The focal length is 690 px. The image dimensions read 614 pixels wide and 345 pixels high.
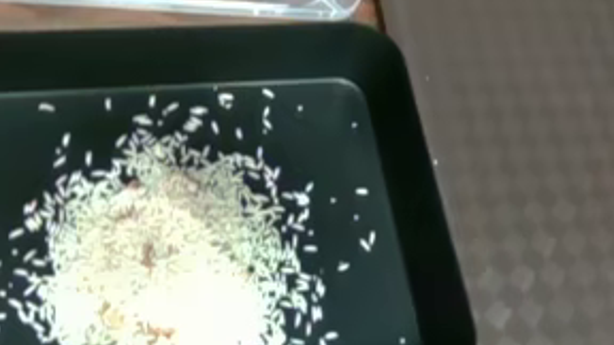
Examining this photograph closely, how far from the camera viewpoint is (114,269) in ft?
1.02

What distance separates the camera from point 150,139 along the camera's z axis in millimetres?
349

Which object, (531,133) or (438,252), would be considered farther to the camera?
(531,133)

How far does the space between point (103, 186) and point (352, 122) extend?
0.439 ft

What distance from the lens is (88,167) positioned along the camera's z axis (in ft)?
1.10

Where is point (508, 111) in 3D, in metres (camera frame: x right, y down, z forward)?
(0.117, -0.035, 0.398)

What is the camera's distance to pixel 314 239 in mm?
344

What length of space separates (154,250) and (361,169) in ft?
0.38

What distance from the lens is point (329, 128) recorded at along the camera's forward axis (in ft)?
1.22

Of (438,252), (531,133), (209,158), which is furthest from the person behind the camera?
(531,133)

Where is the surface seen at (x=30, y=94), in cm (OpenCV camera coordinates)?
(-13.8, -3.9, 34.7)

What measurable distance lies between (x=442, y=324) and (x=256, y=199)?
0.11 m

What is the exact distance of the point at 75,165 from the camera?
13.22 inches

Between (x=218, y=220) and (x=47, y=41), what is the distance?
11.6cm

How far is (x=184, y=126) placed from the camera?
1.165 feet

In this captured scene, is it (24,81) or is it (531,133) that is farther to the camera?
(531,133)

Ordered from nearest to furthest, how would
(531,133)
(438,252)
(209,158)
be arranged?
(438,252) < (209,158) < (531,133)

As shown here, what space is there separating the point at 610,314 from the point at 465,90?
0.471 feet

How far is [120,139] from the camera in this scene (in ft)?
1.13

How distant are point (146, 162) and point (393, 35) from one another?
0.16m

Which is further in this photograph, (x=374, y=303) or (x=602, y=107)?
(x=602, y=107)

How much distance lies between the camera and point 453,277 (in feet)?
1.02

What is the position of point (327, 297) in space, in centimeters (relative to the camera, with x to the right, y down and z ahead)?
(1.0, 5.9, 33.3)
